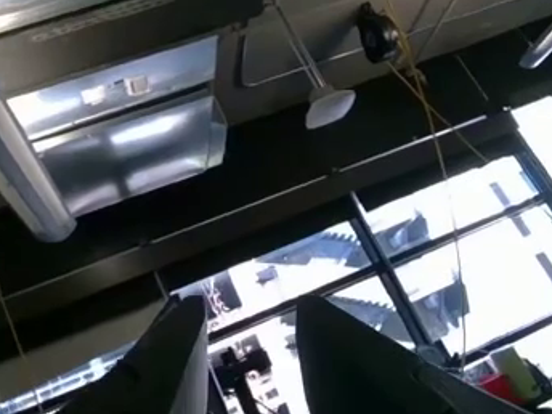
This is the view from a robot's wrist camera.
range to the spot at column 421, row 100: 412 centimetres.
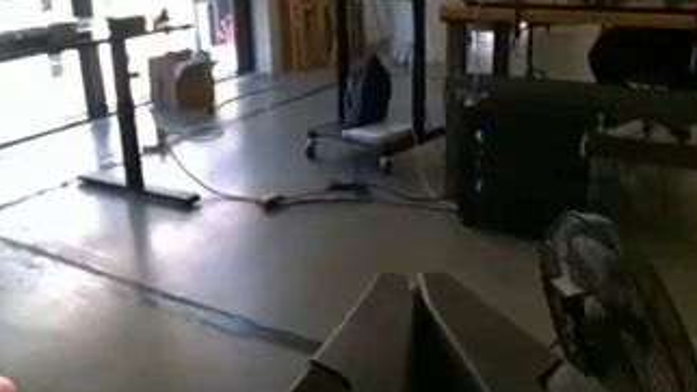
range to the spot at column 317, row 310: 227 centimetres.
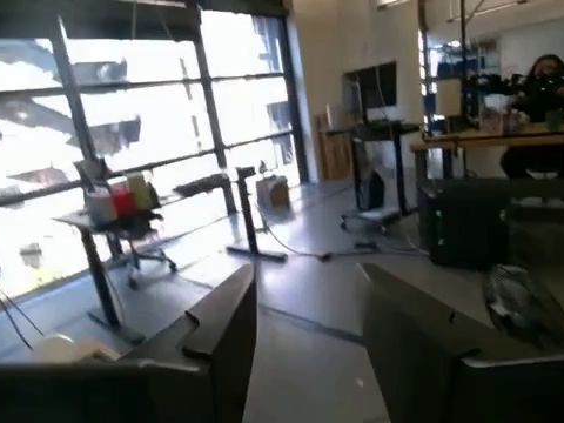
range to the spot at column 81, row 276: 345 centimetres.
